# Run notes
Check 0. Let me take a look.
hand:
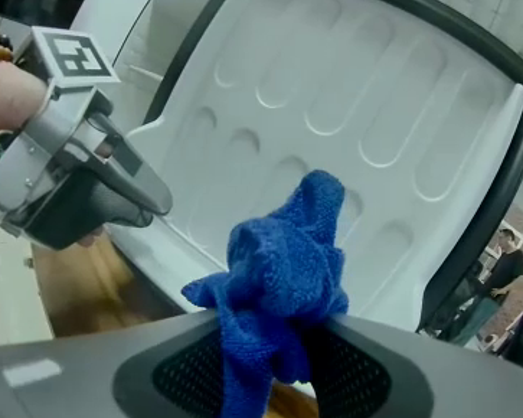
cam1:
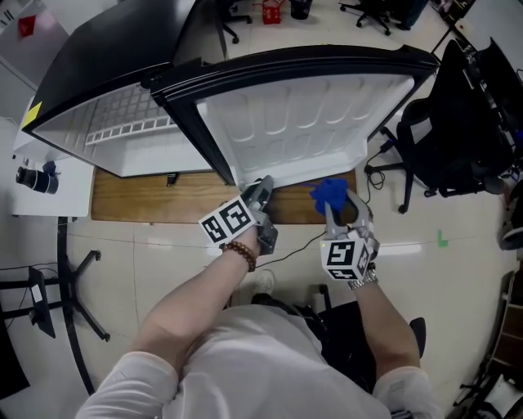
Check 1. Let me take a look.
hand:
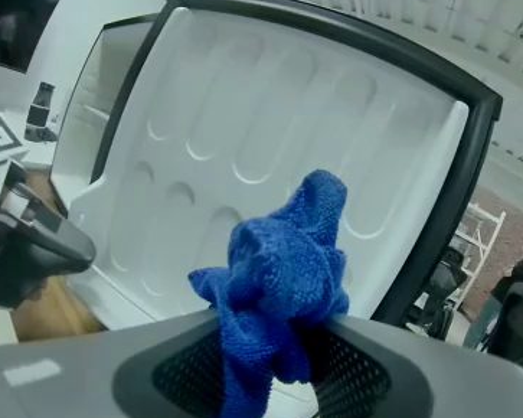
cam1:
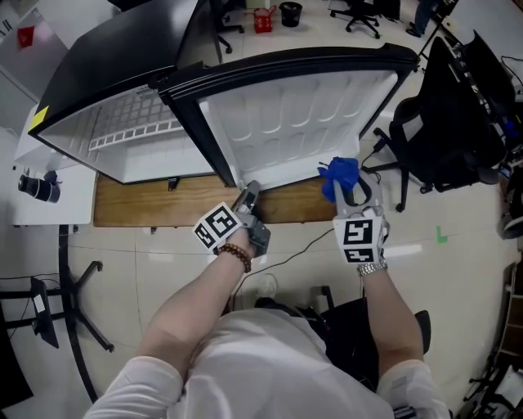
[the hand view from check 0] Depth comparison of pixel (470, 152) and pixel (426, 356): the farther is pixel (470, 152).
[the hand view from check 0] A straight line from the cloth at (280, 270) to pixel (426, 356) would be 57 millimeters long.
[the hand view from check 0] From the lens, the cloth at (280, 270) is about 74 millimeters away.
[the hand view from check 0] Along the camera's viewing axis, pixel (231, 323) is 84 millimeters out.
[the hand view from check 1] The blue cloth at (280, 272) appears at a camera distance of 74 millimeters.
